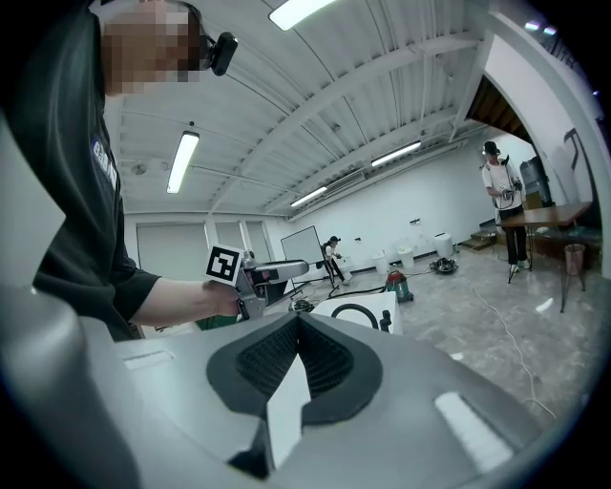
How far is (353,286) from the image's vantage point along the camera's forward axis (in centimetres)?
341.1

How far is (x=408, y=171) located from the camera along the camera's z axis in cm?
339.1

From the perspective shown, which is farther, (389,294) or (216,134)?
(216,134)

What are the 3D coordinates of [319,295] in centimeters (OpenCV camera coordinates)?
(46.0, 136.9, 344.2)

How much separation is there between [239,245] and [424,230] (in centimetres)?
529.3

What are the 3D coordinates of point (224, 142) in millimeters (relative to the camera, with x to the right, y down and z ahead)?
(-1111, -1436, 1712)

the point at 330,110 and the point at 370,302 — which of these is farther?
the point at 330,110

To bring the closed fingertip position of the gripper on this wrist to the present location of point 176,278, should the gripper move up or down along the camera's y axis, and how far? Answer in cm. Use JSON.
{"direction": "down", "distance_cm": 76.0}

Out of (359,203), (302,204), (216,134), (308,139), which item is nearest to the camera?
(216,134)

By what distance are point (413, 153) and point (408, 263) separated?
3088 millimetres

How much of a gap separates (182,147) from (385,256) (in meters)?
4.412

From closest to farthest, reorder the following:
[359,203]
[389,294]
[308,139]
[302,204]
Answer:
[389,294] → [308,139] → [359,203] → [302,204]

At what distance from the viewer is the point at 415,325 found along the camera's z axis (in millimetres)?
1223

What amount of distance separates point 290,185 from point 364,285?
3.165m

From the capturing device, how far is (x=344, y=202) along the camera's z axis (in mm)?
4608

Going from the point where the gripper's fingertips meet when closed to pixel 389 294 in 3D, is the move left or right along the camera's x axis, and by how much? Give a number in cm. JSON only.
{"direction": "right", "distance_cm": 77.6}

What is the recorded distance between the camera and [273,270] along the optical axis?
0.268m

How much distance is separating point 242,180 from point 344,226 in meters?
3.370

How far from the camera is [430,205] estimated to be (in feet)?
10.383

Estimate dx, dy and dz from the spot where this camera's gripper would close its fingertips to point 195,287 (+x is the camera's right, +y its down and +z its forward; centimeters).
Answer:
(-19.2, 3.4, 12.1)

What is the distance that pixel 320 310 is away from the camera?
137.4 cm

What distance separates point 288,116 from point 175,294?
7.497 feet

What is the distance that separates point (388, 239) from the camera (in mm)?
3943

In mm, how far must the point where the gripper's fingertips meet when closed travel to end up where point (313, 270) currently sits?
4771

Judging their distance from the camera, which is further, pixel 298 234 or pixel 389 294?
pixel 298 234

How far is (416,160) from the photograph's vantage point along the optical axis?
9.740 feet

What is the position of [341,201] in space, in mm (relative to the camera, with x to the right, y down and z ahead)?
(1363, -1351, 4655)
